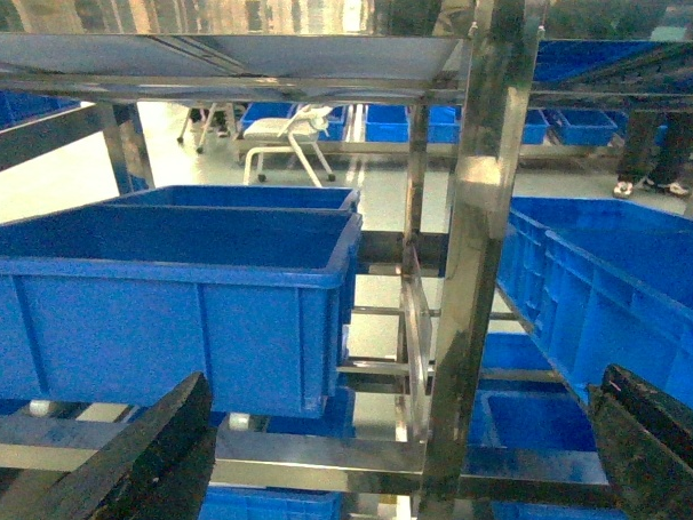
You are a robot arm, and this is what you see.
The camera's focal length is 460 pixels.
camera to the blue tray @ column 635, row 305 distance pls
No need to be exact. Answer: around 0.44 m
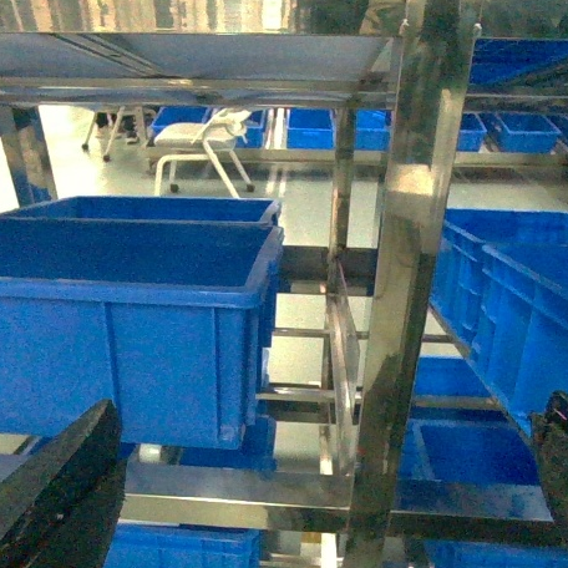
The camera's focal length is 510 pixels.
camera to the deep blue crate @ column 18, row 323 distance pls
No need to be exact. Answer: around 0.46 m
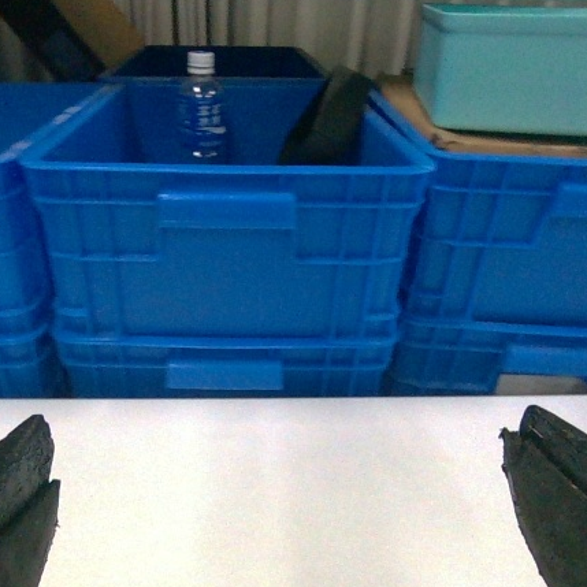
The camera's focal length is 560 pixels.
camera to the deep blue crate @ column 249, row 246 distance pls
No need to be exact. Answer: around 0.44 m
